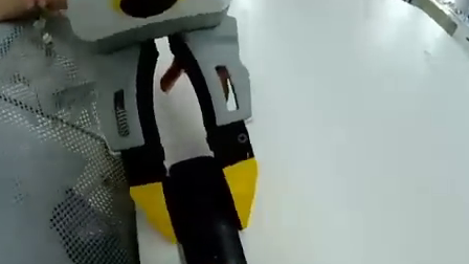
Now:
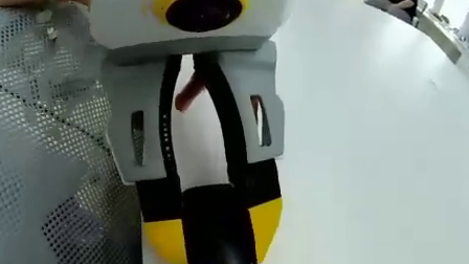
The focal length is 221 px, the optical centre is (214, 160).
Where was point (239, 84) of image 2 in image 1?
[204, 57]
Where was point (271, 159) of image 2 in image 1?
[240, 121]
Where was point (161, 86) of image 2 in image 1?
[137, 67]
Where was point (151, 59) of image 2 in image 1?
[127, 45]
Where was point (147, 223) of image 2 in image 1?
[132, 189]
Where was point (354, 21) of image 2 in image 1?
[343, 1]
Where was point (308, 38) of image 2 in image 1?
[294, 19]
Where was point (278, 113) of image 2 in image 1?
[244, 81]
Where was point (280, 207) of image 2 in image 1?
[255, 171]
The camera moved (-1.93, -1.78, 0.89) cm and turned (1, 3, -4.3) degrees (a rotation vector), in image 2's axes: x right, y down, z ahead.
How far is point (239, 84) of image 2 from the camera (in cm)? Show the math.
Same point in image 1: (204, 57)
Lens distortion: too large to triangulate
Estimated depth: about 10.3 cm
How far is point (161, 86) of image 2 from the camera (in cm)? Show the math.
Same point in image 1: (137, 67)
Lens distortion: too large to triangulate
Estimated depth: about 9.5 cm
